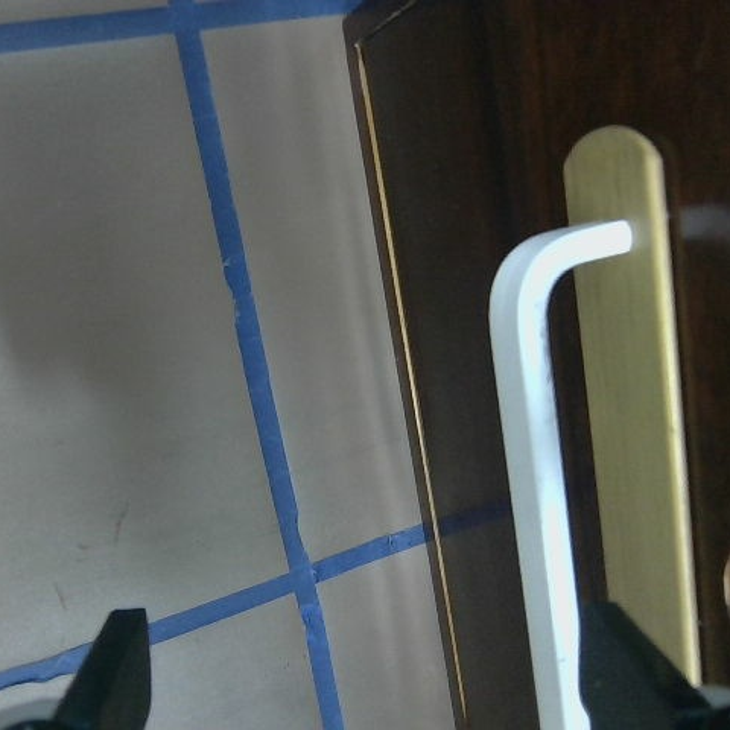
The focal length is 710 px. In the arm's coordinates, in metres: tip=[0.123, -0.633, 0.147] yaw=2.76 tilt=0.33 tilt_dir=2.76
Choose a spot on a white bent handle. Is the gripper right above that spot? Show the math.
White bent handle: at (536, 265)
Where the gripper would land: (223, 465)
Offset right in the image ≈ 0.039 m
Offset up in the image ≈ 0.079 m
Image right, in the arm's axes = (cos(yaw), sin(yaw)) = (cos(2.76), sin(2.76)) = (-0.928, 0.372)
Image up, in the arm's axes = (-sin(yaw), cos(yaw)) = (-0.372, -0.928)
Move = offset right · image right + offset up · image up = 0.039 · (-0.928, 0.372) + 0.079 · (-0.372, -0.928) = (-0.066, -0.059) m
Target = tip + move = (0.123, -0.633) + (-0.066, -0.059) = (0.057, -0.692) m
Distance to move = √((-0.066)² + (-0.059)²) = 0.089 m
Lined up (within 0.02 m)? 0.089 ≥ 0.02, so no
